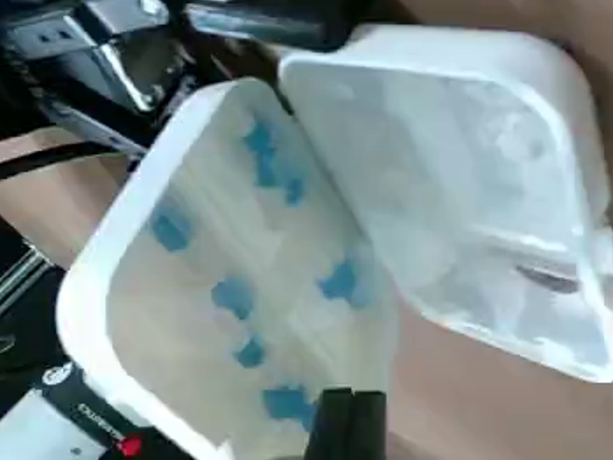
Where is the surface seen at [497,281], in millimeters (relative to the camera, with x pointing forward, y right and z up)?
(180, 52, -14)

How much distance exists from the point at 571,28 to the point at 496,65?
1.8 cm

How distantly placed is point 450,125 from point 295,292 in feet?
0.208

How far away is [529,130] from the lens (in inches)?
4.98

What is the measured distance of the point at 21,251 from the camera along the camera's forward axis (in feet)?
4.624

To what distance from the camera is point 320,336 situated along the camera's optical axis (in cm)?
18.7

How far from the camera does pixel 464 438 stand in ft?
1.287

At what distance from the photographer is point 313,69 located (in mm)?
151

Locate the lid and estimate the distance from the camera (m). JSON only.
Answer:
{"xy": [209, 287], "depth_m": 0.163}

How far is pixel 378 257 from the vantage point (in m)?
0.204

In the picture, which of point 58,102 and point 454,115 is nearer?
point 454,115

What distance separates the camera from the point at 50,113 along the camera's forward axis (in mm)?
223

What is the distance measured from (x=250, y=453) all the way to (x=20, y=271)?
4.406 feet

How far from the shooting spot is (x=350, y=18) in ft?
0.463

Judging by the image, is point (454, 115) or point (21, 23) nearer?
point (454, 115)

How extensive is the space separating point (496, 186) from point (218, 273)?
0.067m

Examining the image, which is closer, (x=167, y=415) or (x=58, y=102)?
(x=167, y=415)

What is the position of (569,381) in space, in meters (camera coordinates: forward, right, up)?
(0.239, 0.095, -0.055)
